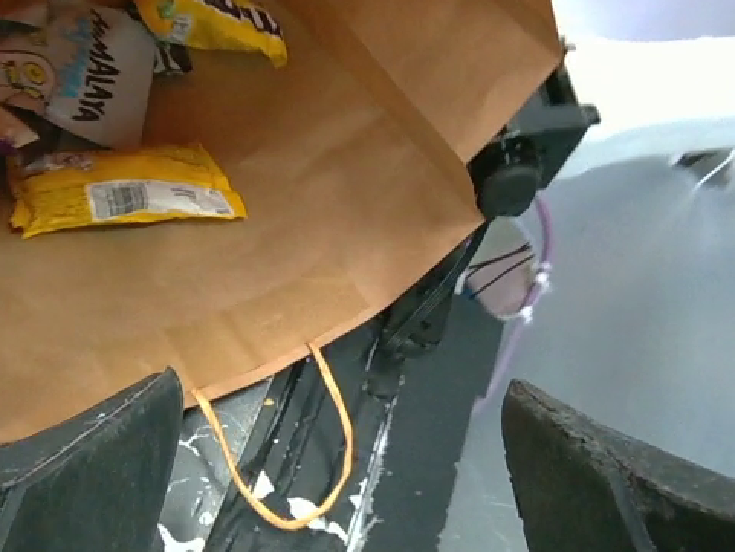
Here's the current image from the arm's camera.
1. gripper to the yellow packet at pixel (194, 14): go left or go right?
left
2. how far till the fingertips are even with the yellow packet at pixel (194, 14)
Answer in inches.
around 12.2 in
